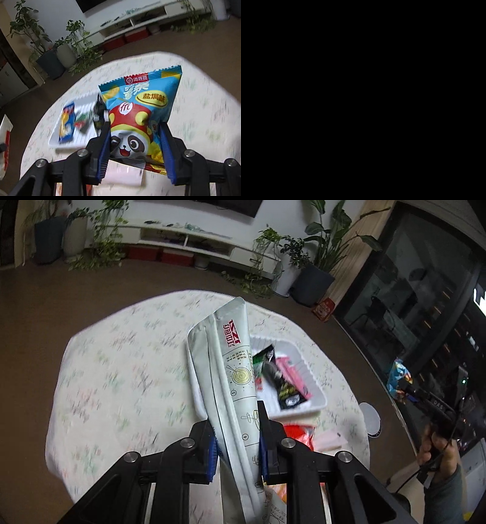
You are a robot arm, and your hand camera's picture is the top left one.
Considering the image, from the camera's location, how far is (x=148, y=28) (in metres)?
2.01

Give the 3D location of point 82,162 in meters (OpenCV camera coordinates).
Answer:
(-0.021, 0.035, 0.071)

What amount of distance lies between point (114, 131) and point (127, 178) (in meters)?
0.18

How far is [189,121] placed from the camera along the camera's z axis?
254 millimetres

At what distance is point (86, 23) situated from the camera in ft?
7.13

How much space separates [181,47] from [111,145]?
1.64 m

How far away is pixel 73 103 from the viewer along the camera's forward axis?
44.9cm

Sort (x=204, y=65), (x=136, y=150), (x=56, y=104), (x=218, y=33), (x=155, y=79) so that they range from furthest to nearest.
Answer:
(x=218, y=33), (x=204, y=65), (x=56, y=104), (x=155, y=79), (x=136, y=150)

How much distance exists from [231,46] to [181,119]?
4.520 feet

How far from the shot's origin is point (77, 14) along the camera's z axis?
6.789ft

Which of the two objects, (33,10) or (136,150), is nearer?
(136,150)

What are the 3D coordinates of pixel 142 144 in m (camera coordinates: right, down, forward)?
(0.015, 0.033, 0.098)

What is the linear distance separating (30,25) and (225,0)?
328.3 centimetres

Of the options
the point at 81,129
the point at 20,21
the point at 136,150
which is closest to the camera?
the point at 136,150

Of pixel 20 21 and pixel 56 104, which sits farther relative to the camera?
pixel 20 21

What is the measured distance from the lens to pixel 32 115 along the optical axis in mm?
2072

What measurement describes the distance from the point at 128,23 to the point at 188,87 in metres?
2.05

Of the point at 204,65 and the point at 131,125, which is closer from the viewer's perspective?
the point at 131,125

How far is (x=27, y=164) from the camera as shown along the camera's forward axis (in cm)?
40.5

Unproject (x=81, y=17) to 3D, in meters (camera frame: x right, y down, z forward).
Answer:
(-0.692, -1.319, 2.113)

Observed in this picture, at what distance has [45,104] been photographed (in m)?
2.09

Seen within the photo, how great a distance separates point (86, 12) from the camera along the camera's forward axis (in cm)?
203.7

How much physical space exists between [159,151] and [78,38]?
2.39 meters
